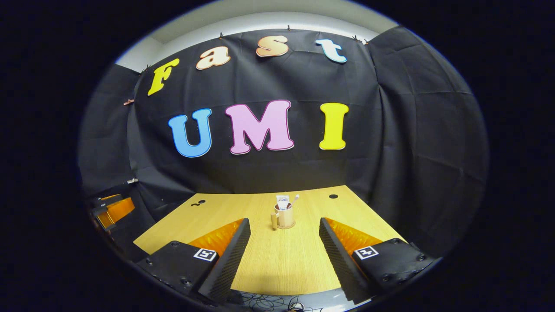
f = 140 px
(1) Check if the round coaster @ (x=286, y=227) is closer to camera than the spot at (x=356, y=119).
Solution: Yes
